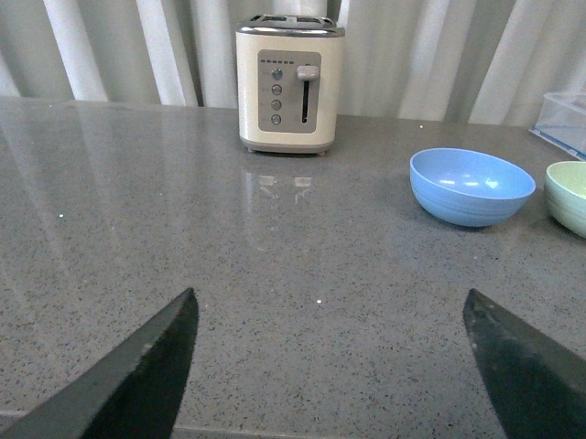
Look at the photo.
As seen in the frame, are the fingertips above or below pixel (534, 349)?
Above
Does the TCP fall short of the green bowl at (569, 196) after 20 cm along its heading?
Yes
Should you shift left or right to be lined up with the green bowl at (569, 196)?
Right
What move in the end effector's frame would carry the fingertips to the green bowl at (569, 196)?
Right: 29.0 cm, down: 9.9 cm, forward: 27.5 cm
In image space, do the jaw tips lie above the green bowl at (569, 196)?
No
